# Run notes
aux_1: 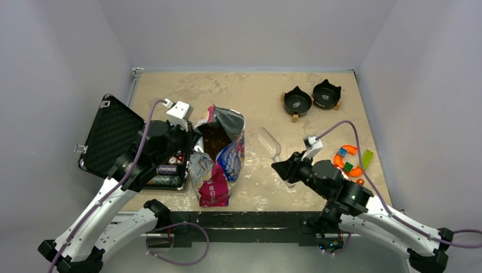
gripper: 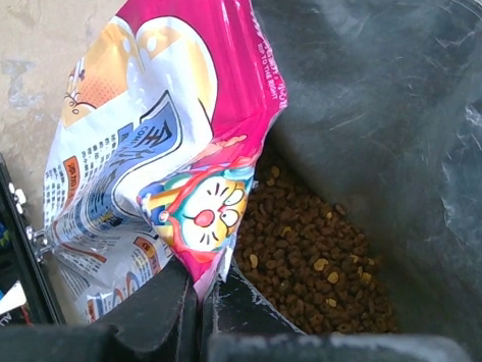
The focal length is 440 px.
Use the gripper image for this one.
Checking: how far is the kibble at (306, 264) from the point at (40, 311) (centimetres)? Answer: Roughly 20.5cm
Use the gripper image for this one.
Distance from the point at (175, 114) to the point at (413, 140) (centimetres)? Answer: Roughly 15.3cm
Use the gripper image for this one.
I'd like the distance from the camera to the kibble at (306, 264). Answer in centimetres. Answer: Roughly 32.5cm
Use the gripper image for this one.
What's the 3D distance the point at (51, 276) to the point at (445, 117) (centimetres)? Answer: Roughly 32.3cm
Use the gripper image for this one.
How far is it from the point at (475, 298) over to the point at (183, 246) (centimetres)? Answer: Roughly 17.7cm
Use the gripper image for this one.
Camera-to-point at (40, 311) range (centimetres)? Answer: Roughly 33.2cm
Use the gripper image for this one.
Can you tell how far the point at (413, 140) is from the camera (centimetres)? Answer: Roughly 24.0cm
